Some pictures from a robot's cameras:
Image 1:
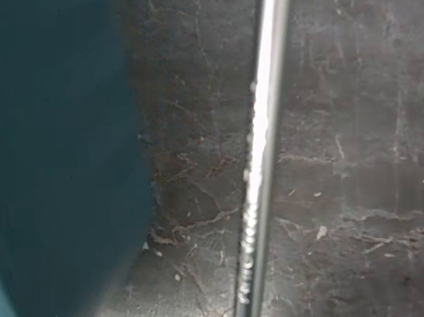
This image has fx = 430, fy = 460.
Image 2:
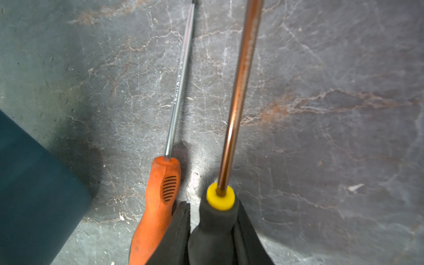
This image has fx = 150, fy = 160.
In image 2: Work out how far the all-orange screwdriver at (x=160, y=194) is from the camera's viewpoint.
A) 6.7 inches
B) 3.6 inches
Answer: B) 3.6 inches
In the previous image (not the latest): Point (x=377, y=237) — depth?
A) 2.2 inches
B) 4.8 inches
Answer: B) 4.8 inches
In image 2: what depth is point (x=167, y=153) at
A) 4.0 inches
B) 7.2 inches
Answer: A) 4.0 inches
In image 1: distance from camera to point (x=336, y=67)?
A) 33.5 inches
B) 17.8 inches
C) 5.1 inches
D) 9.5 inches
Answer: C) 5.1 inches
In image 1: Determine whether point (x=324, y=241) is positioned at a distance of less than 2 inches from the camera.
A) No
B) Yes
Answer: A) No
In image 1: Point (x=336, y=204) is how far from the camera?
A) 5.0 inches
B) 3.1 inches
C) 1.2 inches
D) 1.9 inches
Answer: A) 5.0 inches
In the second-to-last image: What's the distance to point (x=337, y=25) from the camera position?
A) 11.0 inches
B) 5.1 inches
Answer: B) 5.1 inches
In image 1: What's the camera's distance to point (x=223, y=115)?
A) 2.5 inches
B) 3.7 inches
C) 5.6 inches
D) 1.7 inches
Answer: C) 5.6 inches
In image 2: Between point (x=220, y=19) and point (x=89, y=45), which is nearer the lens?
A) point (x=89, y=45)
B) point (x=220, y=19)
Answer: B) point (x=220, y=19)
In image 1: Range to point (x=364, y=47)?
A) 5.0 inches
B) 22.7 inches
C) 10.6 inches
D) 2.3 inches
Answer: A) 5.0 inches
